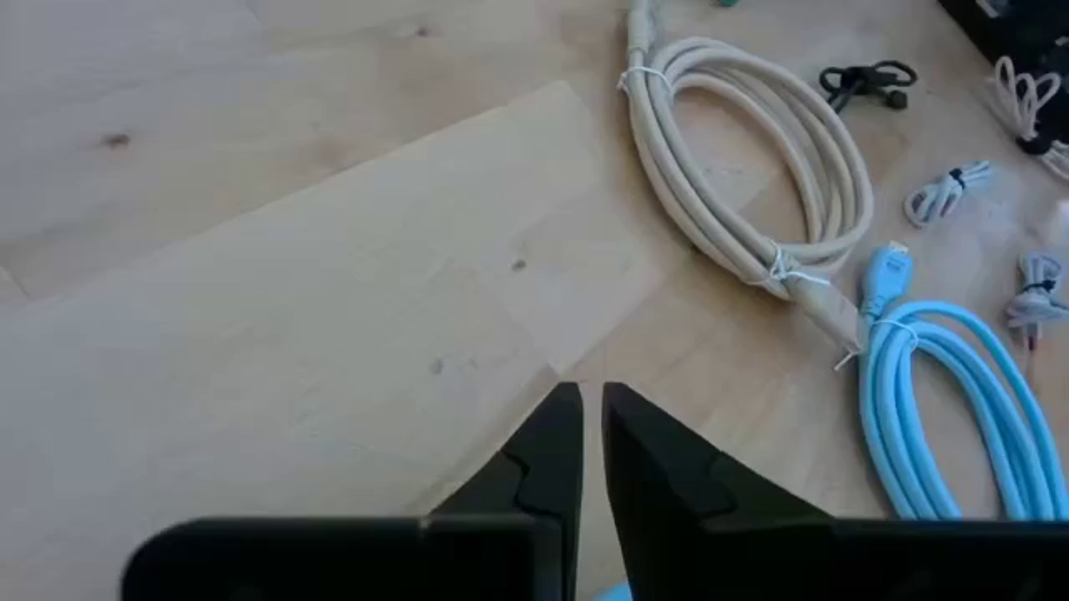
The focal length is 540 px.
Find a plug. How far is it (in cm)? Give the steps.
Location: (889, 272)
Edge pixels: (866, 274), (905, 290)
Apparent span = sqrt((905 - 866)^2 + (290 - 274)^2) = 42 px
Actual span ≈ 1.9 cm
Depth = focal length * actual span / apparent span = 540 * 1.9 / 42 = 24.4 cm
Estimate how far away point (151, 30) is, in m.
0.15
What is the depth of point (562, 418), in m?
0.09
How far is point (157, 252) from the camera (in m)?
0.13
